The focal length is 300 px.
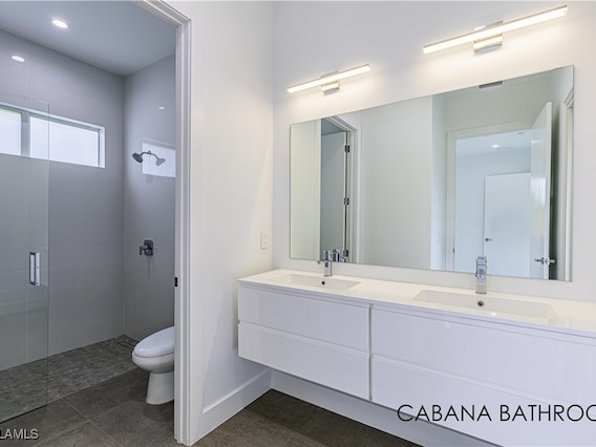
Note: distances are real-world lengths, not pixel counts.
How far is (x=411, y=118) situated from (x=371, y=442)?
192cm

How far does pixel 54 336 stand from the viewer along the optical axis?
2.76 meters

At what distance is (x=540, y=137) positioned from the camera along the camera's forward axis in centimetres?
149

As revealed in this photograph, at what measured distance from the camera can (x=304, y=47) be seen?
2.21 meters

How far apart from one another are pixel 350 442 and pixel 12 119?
332 cm

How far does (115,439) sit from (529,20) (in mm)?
3081

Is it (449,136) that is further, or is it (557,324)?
(449,136)

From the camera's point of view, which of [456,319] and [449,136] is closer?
[456,319]

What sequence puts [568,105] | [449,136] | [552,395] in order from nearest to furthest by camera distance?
[552,395], [568,105], [449,136]

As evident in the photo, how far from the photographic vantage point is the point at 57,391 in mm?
2243

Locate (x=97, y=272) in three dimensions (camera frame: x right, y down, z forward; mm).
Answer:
(-2020, 491, 3051)

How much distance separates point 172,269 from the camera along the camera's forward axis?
2.87 meters

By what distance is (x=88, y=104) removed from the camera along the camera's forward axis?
297 cm

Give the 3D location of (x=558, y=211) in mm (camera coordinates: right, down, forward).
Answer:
(1264, -58, 1436)

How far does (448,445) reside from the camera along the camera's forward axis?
160 cm

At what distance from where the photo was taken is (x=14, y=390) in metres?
2.15

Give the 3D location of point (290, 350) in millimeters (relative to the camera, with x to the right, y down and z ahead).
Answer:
(-44, 726, 1710)

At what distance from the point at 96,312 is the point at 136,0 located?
2.82m

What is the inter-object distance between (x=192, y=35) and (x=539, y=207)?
6.77 ft

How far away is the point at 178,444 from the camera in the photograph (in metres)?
1.70

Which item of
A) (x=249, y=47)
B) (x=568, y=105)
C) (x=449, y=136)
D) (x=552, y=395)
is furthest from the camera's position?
(x=249, y=47)

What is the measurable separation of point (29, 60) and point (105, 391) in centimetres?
279

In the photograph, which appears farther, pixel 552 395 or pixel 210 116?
pixel 210 116
